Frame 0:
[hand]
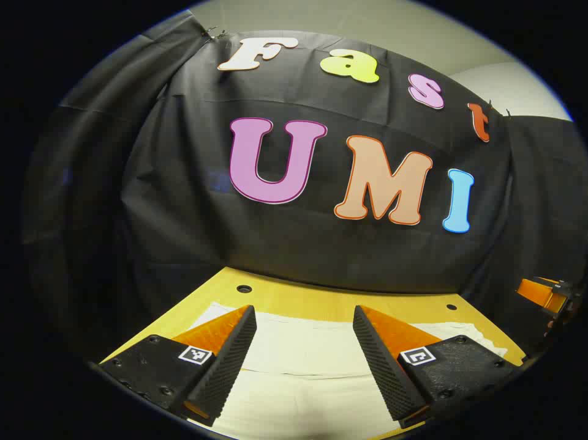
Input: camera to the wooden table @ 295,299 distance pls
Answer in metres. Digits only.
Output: 0.555
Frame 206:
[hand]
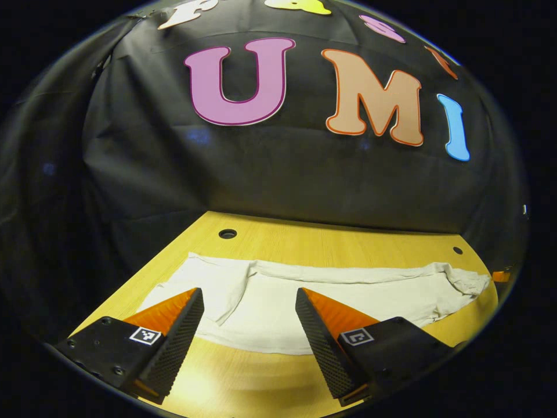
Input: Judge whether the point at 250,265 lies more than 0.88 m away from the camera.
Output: No
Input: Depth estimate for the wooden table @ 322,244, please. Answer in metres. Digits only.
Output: 0.503
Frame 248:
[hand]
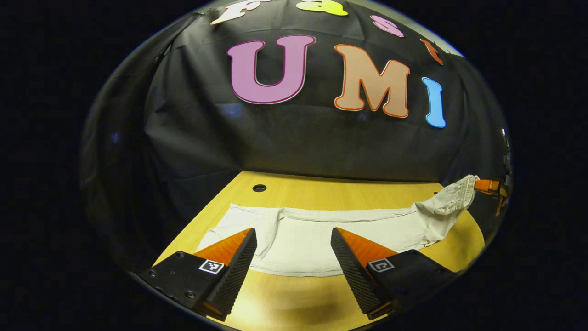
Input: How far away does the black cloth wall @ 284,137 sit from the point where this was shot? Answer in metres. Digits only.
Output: 0.527
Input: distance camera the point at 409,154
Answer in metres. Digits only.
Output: 0.483
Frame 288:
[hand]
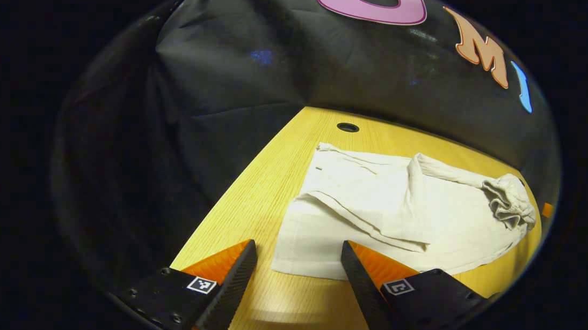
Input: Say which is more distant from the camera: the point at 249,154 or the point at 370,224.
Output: point at 249,154
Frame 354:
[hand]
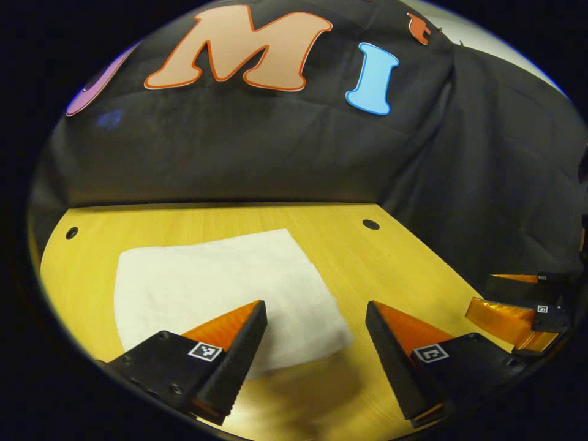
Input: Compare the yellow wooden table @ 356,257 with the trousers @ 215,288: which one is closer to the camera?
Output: trousers
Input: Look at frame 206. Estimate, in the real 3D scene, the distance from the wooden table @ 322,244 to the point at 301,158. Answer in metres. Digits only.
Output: 0.271
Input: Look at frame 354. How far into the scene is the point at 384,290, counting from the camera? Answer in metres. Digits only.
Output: 0.270
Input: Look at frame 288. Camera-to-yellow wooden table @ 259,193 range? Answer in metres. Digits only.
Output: 0.221
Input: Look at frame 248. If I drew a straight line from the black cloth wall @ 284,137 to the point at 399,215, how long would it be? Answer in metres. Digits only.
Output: 0.510
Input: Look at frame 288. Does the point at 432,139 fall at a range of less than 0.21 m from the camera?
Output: No
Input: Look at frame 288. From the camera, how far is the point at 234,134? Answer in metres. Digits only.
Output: 0.495
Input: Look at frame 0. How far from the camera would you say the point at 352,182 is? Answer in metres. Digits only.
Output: 0.599
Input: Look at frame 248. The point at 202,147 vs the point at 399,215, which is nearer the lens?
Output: point at 399,215
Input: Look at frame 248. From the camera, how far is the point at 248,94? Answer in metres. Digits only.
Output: 0.442
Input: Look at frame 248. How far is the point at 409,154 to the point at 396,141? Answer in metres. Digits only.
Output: 0.107
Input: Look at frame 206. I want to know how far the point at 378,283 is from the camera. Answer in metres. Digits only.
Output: 0.348
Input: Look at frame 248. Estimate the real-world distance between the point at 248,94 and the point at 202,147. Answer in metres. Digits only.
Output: 0.318
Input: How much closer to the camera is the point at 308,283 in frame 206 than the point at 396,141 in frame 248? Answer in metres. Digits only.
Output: 0.114
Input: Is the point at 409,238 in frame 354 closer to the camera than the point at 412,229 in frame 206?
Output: Yes
